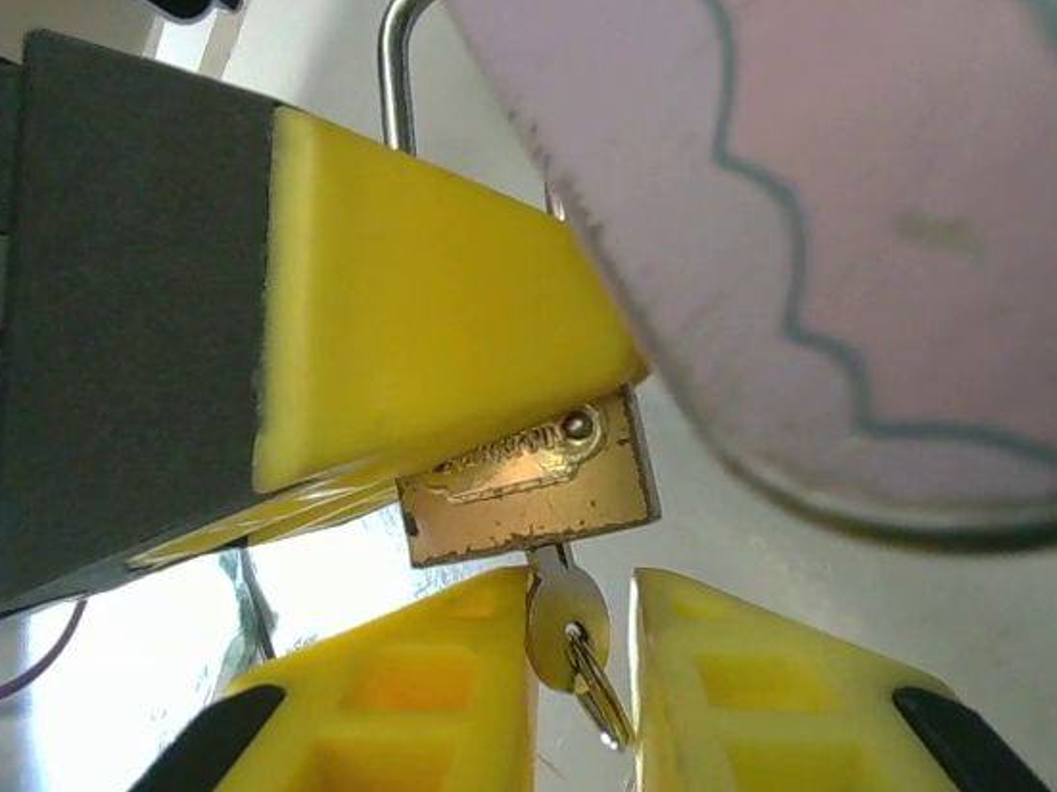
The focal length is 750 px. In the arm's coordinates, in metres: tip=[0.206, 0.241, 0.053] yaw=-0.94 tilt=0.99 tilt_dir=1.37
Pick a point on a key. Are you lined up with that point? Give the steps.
Key: pixel (563, 614)
Where the gripper would land if lowered vertically: (592, 605)
Gap right in the picture: about 0.000 m
Gap up in the picture: about 0.000 m
Picture right, in the arm's axes = (cos(yaw), sin(yaw)) = (cos(-0.94), sin(-0.94)) = (0.590, -0.808)
Picture up, in the arm's axes = (-sin(yaw), cos(yaw)) = (0.808, 0.590)
Move = gap right * picture right + gap up * picture up = 0.000 * (0.590, -0.808) + 0.000 * (0.808, 0.590) = (0.000, 0.000) m
New position = tip + move = (0.206, 0.241) + (0.000, 0.000) = (0.206, 0.241) m
Distance to move = sqrt(0.000^2 + 0.000^2) = 0.000 m
Lined up (within 0.02 m)? 0.000 < 0.02, so yes
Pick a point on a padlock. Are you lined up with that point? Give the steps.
Padlock: pixel (528, 489)
Where the gripper would land if lowered vertically: (592, 605)
Gap right in the picture: about 0.003 m
Gap up in the picture: about 0.015 m
Picture right, in the arm's axes = (cos(yaw), sin(yaw)) = (cos(-0.94), sin(-0.94)) = (0.590, -0.808)
Picture up, in the arm's axes = (-sin(yaw), cos(yaw)) = (0.808, 0.590)
Move = gap right * picture right + gap up * picture up = 0.003 * (0.590, -0.808) + 0.015 * (0.808, 0.590) = (0.014, 0.006) m
New position = tip + move = (0.206, 0.241) + (0.014, 0.006) = (0.220, 0.247) m
Distance to move = sqrt(0.014^2 + 0.006^2) = 0.015 m
Lined up (within 0.02 m)? 0.015 < 0.02, so yes
